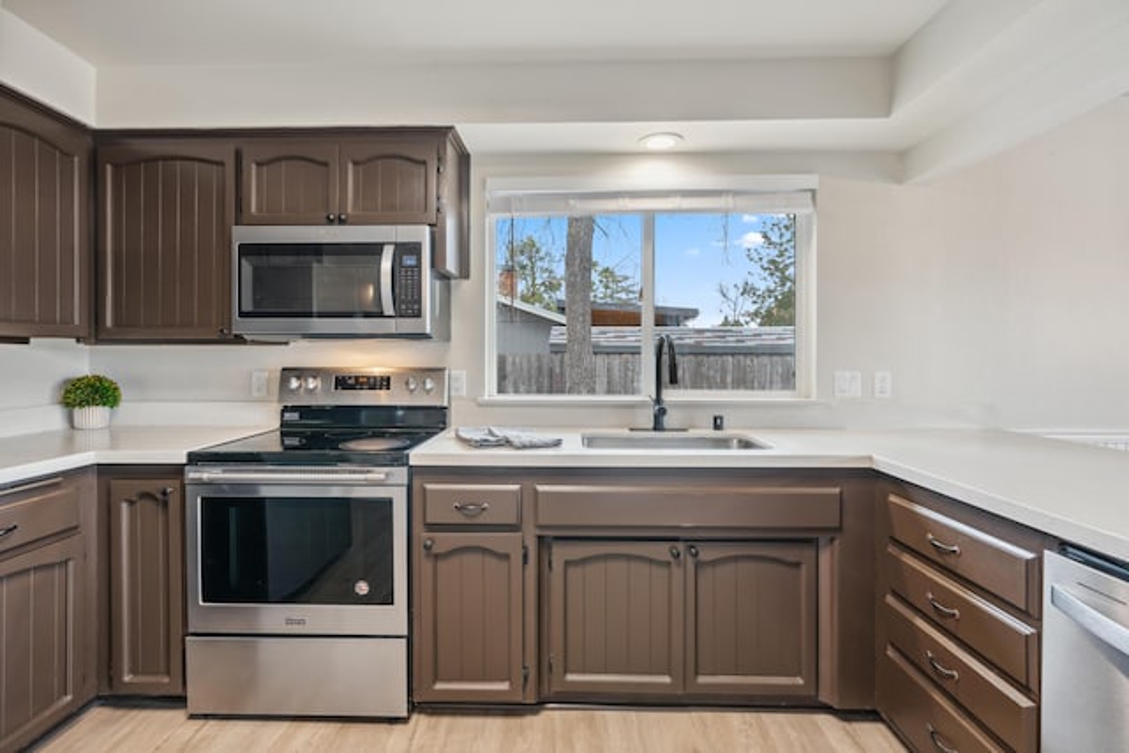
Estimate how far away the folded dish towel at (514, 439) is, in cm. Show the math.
Edge pixels: (455, 436), (562, 440)
Physical size ≈ 36.6 cm
Size in pixels = √((562 − 455)² + (440 − 436)²) = 107 px
Focal length ≈ 630 px
Distance = focal length × physical size / size in pixels = 630 × 36.6 / 107 = 215.5 cm
